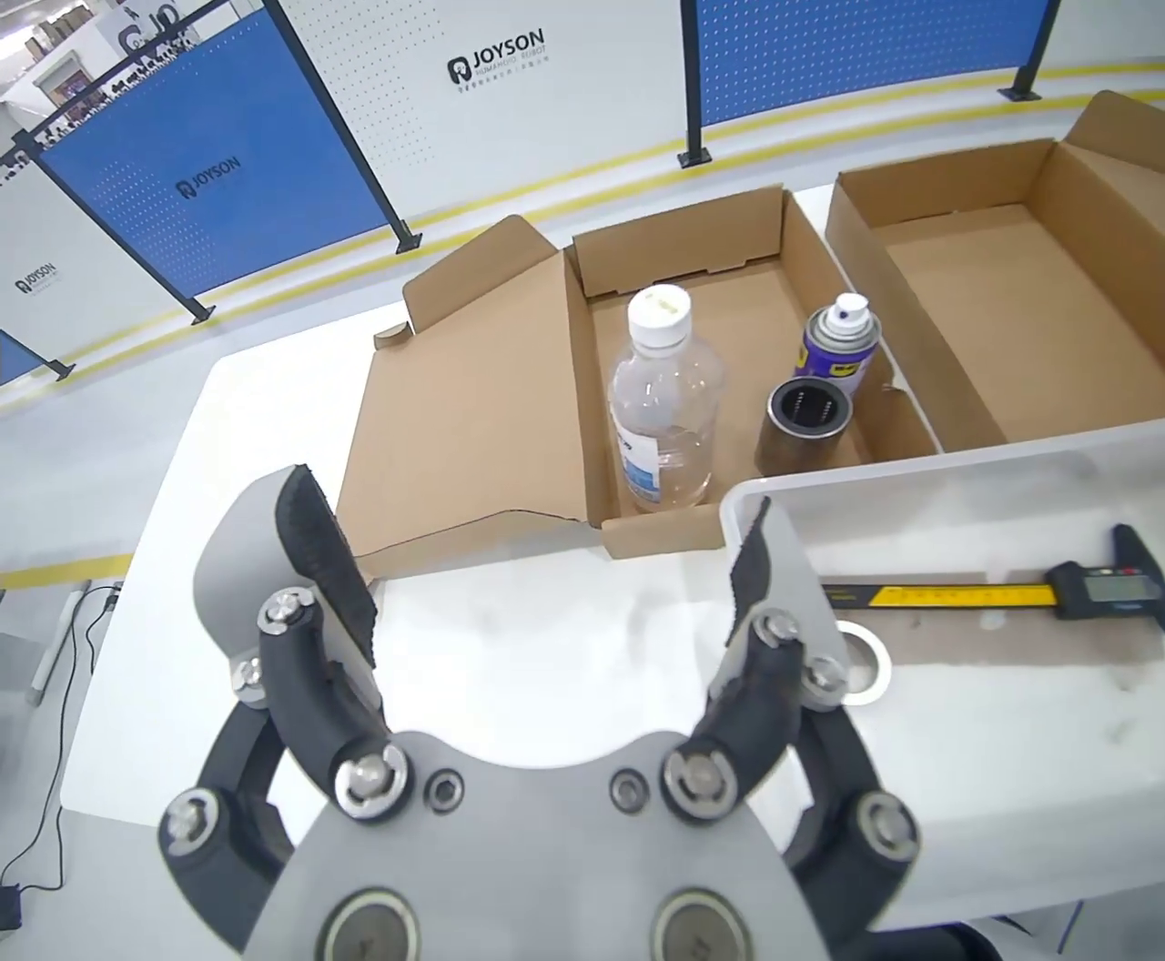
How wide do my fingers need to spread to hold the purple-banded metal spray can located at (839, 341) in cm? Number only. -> 4
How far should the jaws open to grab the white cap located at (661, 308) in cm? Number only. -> 3
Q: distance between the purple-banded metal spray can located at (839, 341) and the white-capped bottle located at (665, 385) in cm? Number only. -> 13
